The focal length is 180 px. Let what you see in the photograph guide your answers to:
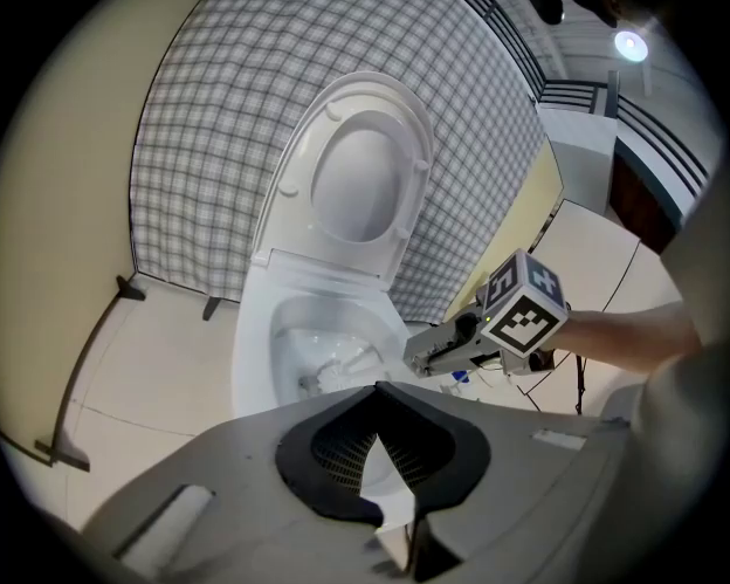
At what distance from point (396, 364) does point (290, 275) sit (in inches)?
11.88

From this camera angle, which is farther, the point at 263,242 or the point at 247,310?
the point at 263,242

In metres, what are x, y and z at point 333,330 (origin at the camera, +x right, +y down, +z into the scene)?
(-0.085, 0.106, 0.475)

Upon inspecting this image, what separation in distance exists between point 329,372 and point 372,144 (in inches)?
24.83

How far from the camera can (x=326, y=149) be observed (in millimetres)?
318

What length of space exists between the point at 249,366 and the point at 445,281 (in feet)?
3.762

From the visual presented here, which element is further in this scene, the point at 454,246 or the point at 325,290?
the point at 454,246

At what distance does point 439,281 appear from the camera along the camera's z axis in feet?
3.548

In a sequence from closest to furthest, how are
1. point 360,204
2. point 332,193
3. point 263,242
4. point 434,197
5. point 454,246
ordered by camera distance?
point 263,242 → point 332,193 → point 360,204 → point 434,197 → point 454,246

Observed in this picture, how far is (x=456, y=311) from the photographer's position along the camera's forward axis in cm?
138.1

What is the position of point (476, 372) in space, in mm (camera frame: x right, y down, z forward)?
(818, 594, 1104)

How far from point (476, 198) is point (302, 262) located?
3.125 feet

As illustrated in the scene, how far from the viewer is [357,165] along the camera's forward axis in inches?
15.25

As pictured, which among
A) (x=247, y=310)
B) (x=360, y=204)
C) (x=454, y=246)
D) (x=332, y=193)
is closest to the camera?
(x=247, y=310)

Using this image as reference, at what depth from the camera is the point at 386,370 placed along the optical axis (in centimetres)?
39.2

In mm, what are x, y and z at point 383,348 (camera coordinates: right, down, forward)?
(44, 135, 413)

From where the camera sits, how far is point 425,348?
10.10 inches

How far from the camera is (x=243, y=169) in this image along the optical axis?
1.479ft

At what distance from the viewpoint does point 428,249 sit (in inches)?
35.33

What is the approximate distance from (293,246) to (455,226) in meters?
0.852

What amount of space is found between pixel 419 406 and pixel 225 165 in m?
0.769

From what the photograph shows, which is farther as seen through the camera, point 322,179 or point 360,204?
point 360,204

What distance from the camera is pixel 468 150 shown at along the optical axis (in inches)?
24.27
